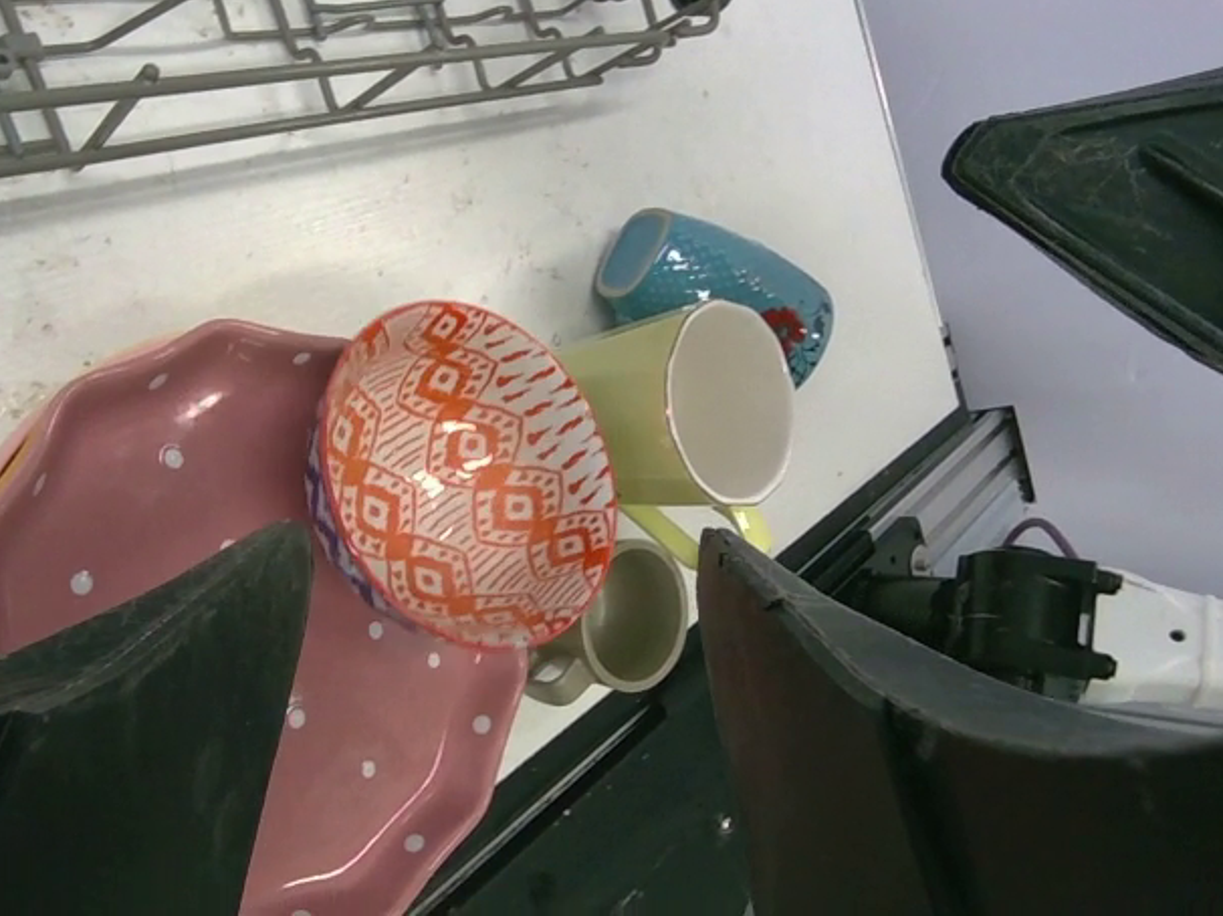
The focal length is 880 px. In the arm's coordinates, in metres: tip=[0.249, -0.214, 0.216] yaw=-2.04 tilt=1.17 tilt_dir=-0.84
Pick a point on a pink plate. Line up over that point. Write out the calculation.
Pink plate: at (160, 471)
Where the gripper would land: (133, 553)
Offset right in the picture ≈ -0.008 m (measured parallel to the ground, though from here the point appears right of the landing spot)
Offset up in the picture ≈ 0.025 m
Picture right, in the arm's axes = (cos(yaw), sin(yaw)) = (cos(-2.04), sin(-2.04)) = (-0.452, -0.892)
Picture up, in the arm's axes = (-sin(yaw), cos(yaw)) = (0.892, -0.452)
Move = offset right * picture right + offset up * picture up = -0.008 * (-0.452, -0.892) + 0.025 * (0.892, -0.452) = (0.026, -0.004) m
Target = tip + move = (0.249, -0.214) + (0.026, -0.004) = (0.275, -0.218) m
Distance to move = sqrt(0.026^2 + (-0.004)^2) = 0.026 m
Lined up before the move (within 0.02 m)? 0.026 >= 0.02, so no
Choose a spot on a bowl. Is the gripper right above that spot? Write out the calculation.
Bowl: at (457, 473)
Where the gripper would land: (133, 553)
Offset right in the picture ≈ 0.098 m
Offset up in the picture ≈ 0.032 m
Picture right, in the arm's axes = (cos(yaw), sin(yaw)) = (cos(-2.04), sin(-2.04)) = (-0.452, -0.892)
Picture up, in the arm's axes = (-sin(yaw), cos(yaw)) = (0.892, -0.452)
Move = offset right * picture right + offset up * picture up = 0.098 * (-0.452, -0.892) + 0.032 * (0.892, -0.452) = (-0.016, -0.102) m
Target = tip + move = (0.249, -0.214) + (-0.016, -0.102) = (0.233, -0.316) m
Distance to move = sqrt((-0.016)^2 + (-0.102)^2) = 0.103 m
Lined up (within 0.02 m)? 0.103 >= 0.02, so no
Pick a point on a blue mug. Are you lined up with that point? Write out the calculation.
Blue mug: at (677, 261)
Where the gripper would land: (133, 553)
Offset right in the picture ≈ 0.216 m
Offset up in the picture ≈ 0.141 m
Picture right, in the arm's axes = (cos(yaw), sin(yaw)) = (cos(-2.04), sin(-2.04)) = (-0.452, -0.892)
Picture up, in the arm's axes = (-sin(yaw), cos(yaw)) = (0.892, -0.452)
Move = offset right * picture right + offset up * picture up = 0.216 * (-0.452, -0.892) + 0.141 * (0.892, -0.452) = (0.028, -0.256) m
Target = tip + move = (0.249, -0.214) + (0.028, -0.256) = (0.277, -0.470) m
Distance to move = sqrt(0.028^2 + (-0.256)^2) = 0.258 m
Lined up (within 0.02 m)? 0.258 >= 0.02, so no
